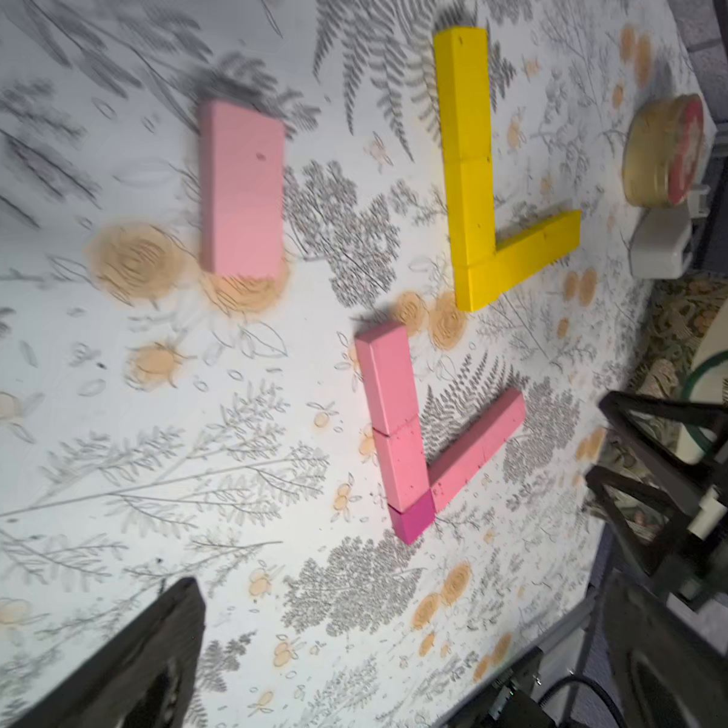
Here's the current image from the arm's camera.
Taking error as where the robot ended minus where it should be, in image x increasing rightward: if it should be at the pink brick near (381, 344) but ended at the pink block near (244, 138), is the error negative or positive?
negative
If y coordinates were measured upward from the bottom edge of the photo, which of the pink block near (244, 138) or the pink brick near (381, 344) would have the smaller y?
the pink brick
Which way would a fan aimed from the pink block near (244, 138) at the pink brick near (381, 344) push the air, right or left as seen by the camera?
right
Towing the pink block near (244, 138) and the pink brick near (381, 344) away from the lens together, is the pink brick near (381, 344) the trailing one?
no
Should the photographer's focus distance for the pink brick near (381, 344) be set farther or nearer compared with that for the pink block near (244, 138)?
farther
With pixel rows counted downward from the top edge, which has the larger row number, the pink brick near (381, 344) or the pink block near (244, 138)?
the pink brick
